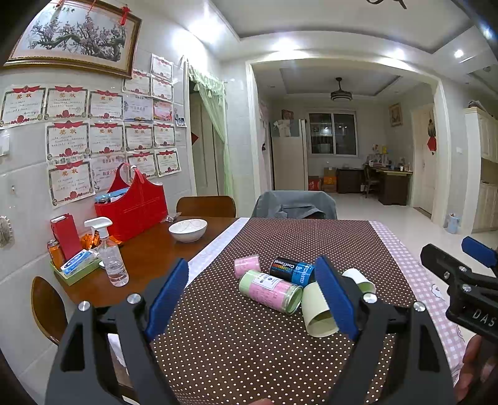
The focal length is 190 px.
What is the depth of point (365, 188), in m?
4.178
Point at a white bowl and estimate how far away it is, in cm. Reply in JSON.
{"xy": [196, 230], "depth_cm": 73.1}
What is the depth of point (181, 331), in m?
0.315
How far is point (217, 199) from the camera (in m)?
1.192
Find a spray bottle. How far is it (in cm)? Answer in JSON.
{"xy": [108, 249], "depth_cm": 43.6}
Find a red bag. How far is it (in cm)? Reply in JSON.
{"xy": [142, 207], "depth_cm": 88.7}
